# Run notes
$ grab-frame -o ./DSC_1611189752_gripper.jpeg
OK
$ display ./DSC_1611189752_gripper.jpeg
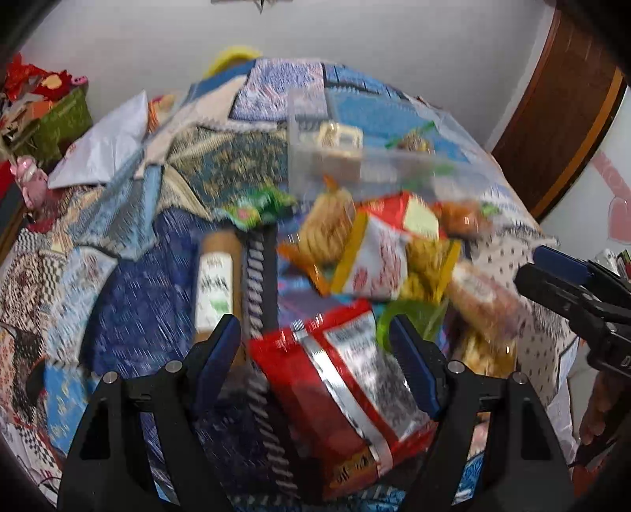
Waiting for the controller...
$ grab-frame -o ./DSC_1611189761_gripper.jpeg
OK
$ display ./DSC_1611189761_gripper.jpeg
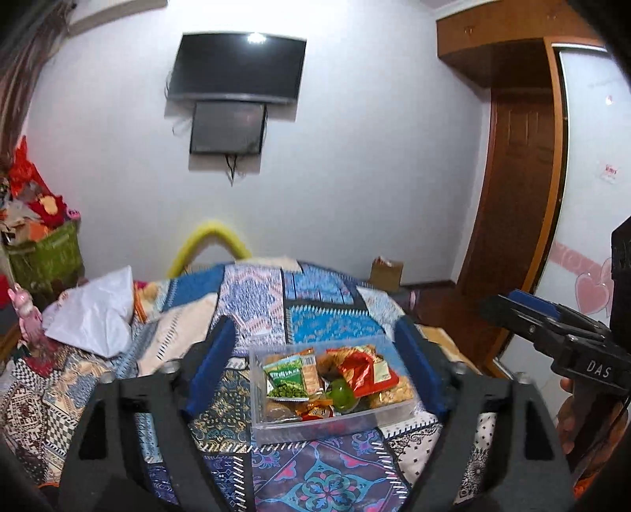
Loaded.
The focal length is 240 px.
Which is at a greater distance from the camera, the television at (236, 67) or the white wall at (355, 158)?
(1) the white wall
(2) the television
1
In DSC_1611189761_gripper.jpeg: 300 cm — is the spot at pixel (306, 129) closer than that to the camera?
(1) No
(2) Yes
2
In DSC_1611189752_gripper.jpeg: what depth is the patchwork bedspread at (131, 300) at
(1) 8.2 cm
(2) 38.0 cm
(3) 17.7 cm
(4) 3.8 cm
3
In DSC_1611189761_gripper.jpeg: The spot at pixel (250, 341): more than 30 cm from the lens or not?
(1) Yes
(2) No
1
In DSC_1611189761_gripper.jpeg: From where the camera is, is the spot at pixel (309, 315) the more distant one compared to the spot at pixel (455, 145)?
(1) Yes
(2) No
2
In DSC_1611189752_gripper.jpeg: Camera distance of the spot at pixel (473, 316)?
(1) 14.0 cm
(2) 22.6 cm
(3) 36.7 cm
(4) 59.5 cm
1
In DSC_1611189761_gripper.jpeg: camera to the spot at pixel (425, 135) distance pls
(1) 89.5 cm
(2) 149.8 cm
2
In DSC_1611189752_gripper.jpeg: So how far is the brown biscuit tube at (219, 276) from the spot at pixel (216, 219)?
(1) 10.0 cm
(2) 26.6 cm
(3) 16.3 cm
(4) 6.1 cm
1
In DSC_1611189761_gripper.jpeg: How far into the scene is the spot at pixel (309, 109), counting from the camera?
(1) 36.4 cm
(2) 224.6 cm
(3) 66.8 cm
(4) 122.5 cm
4
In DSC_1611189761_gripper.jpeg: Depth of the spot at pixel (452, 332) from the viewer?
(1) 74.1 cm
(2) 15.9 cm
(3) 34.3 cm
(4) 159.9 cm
4
